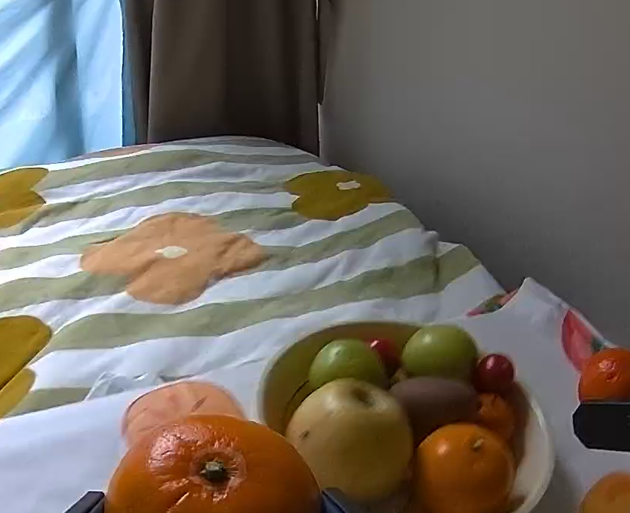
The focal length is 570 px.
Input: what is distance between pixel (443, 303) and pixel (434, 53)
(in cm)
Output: The distance separating pixel (443, 303) and pixel (434, 53) is roughly 61.8 cm.
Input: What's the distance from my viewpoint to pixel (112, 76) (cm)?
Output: Pixel (112, 76) appears at a camera distance of 152.1 cm.
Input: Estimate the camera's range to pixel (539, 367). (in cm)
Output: The distance from the camera to pixel (539, 367) is 46.7 cm.
